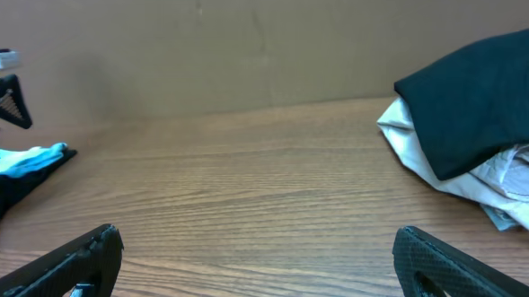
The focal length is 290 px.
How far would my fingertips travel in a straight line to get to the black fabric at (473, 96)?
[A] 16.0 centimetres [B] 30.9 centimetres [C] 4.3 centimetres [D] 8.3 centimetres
B
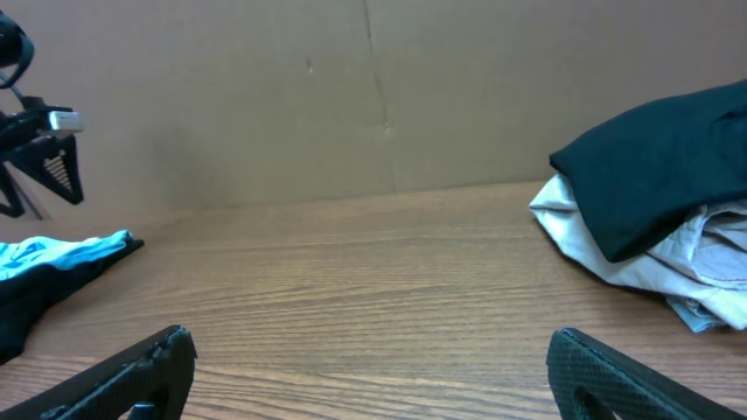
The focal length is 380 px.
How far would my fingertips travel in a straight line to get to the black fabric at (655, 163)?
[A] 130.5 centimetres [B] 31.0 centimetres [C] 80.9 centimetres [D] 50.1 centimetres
B
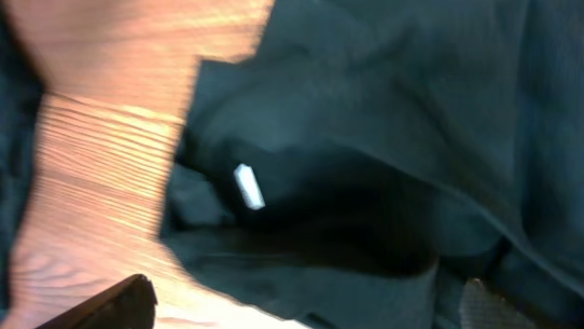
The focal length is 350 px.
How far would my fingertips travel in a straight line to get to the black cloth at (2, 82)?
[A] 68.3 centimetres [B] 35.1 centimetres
B
